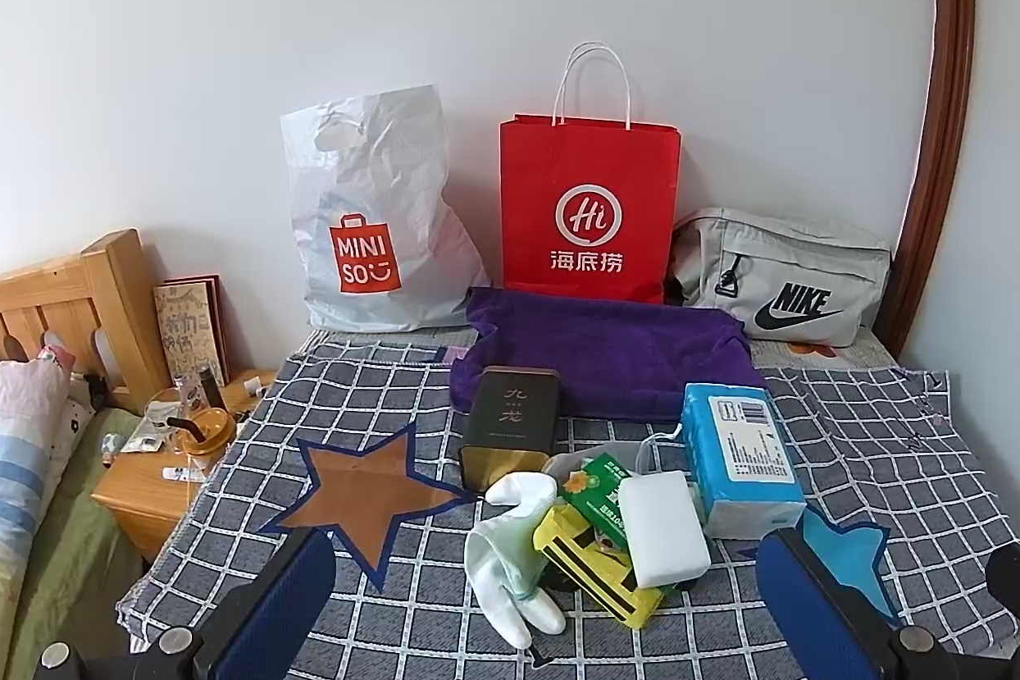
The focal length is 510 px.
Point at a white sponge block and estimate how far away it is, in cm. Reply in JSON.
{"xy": [667, 528], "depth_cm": 34.6}
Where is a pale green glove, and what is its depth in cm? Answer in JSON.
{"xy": [512, 559], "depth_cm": 35.0}
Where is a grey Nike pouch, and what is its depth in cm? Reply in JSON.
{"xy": [785, 279], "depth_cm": 65.3}
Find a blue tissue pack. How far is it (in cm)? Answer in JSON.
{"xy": [738, 458], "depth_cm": 42.1}
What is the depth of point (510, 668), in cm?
31.8
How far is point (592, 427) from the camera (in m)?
0.536
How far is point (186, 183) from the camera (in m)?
0.682
